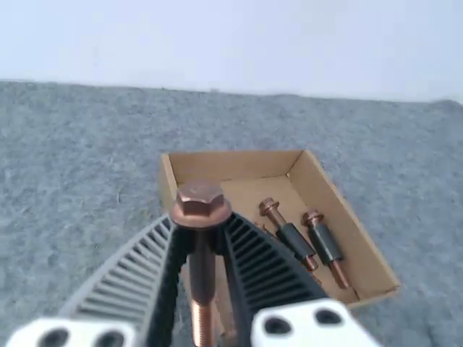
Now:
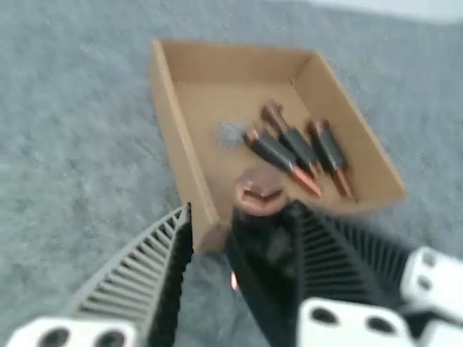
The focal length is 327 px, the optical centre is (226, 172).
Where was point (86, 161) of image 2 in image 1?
hidden
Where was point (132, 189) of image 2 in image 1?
hidden
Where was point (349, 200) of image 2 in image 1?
[348, 291]
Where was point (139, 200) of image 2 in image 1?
hidden
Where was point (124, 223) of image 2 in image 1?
hidden
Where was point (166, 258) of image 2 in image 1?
on the gripper
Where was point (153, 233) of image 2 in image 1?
on the gripper
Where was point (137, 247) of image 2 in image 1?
on the gripper
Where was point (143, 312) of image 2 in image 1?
on the gripper
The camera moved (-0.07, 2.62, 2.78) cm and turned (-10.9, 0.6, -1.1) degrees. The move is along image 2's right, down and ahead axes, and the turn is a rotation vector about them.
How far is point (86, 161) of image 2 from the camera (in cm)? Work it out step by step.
In image 1: hidden, so can't triangulate
Estimated depth: about 19.6 cm
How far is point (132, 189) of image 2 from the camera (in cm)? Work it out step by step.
In image 1: hidden, so can't triangulate
Estimated depth: about 19.8 cm
